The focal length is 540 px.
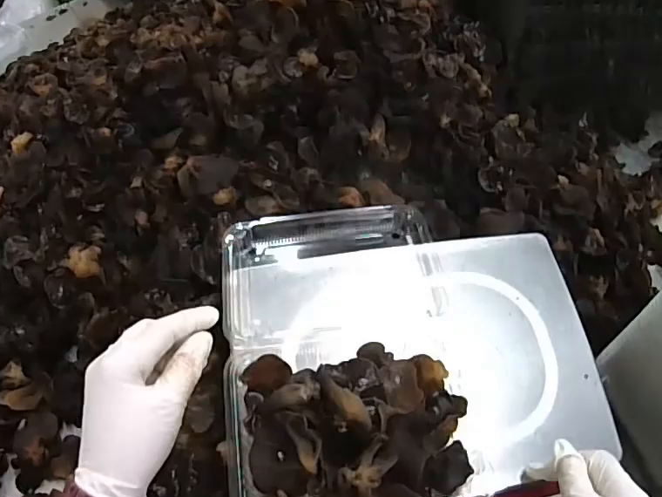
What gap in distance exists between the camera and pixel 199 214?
20.95 inches

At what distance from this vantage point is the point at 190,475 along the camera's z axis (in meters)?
0.425

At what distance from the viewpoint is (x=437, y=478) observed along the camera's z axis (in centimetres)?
33.7

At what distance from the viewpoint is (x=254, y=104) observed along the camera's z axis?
1.792 ft

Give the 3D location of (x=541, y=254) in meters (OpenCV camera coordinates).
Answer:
(0.196, -0.001, 0.474)

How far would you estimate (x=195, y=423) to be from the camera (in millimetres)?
451

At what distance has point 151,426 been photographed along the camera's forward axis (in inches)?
10.98

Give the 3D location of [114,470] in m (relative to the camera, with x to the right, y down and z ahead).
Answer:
(-0.122, 0.121, 0.263)

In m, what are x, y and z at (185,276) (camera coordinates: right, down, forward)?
(-0.143, 0.026, 0.517)

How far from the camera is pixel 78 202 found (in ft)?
1.839

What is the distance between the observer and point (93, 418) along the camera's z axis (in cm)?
28.2

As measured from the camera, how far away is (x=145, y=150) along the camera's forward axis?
1.819 ft
